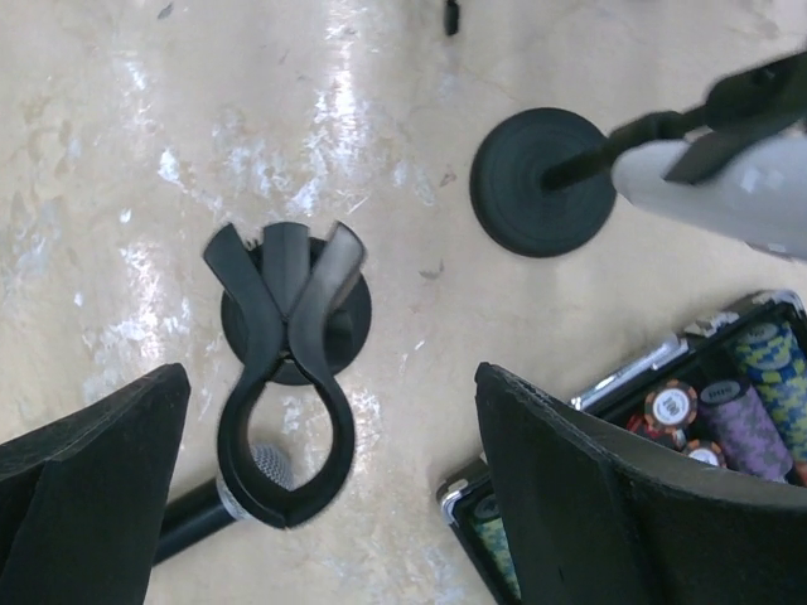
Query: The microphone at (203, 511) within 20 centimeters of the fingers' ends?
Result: no
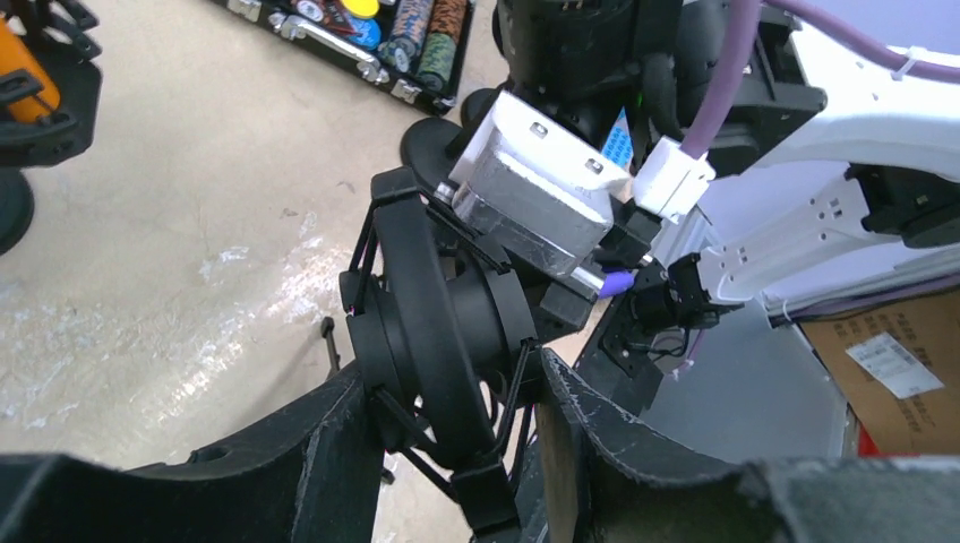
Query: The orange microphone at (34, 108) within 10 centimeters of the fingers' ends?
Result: no
